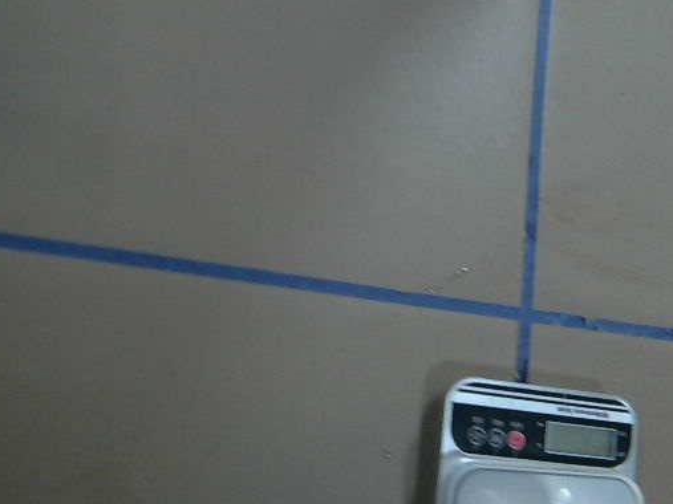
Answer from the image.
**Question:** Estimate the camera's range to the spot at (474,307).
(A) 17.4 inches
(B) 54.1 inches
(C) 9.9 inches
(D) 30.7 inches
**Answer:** A

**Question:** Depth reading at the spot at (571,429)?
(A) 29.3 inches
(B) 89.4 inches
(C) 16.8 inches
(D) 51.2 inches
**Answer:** C

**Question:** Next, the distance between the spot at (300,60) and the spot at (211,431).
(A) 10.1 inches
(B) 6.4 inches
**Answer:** A

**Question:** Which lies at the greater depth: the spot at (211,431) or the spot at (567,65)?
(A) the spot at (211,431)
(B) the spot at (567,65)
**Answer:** B

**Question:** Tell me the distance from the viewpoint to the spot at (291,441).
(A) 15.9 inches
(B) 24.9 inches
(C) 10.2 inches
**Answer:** A

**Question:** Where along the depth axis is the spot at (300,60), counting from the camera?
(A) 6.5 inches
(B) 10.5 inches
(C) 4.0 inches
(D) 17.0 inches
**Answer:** D

